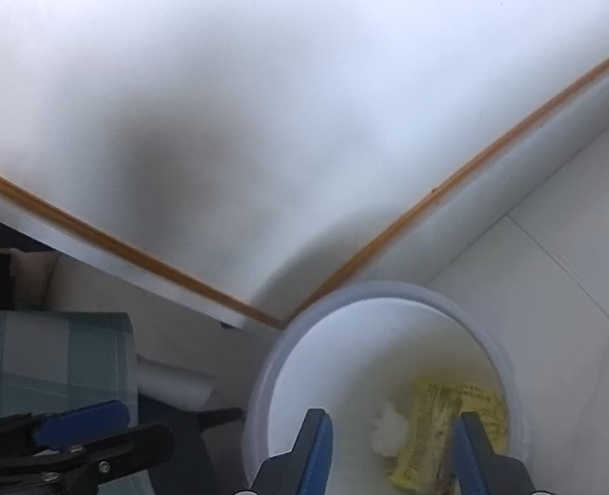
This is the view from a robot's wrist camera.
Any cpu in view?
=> Nope.
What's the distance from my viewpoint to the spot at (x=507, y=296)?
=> About 40.6 cm.
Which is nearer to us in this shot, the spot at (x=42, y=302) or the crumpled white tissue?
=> The crumpled white tissue.
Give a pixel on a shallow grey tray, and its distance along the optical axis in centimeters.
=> I can't tell, because I don't see any shallow grey tray.
